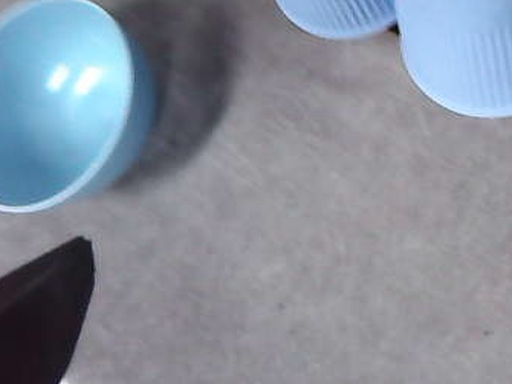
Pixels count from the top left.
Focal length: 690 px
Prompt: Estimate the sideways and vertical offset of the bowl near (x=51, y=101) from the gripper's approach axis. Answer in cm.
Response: 17.8 centimeters to the left / 8.3 centimeters down

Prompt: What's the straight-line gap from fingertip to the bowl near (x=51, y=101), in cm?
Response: 34.3 centimeters

